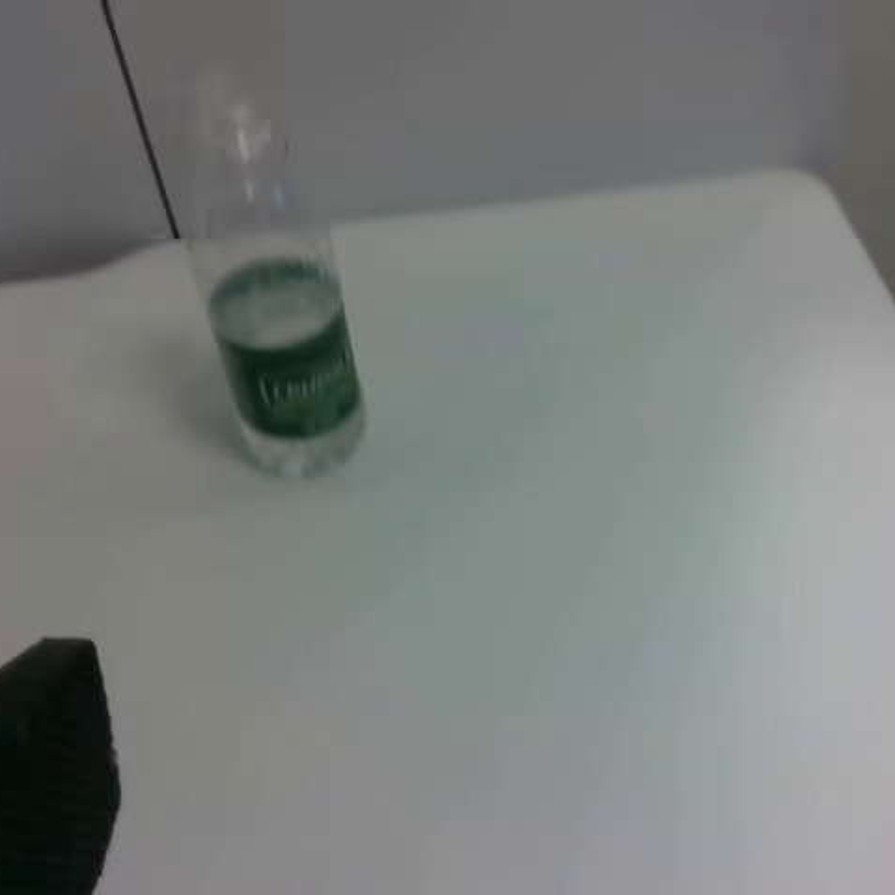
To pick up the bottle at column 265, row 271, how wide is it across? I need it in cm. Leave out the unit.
5.6
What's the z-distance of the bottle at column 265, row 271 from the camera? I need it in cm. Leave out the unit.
46.4
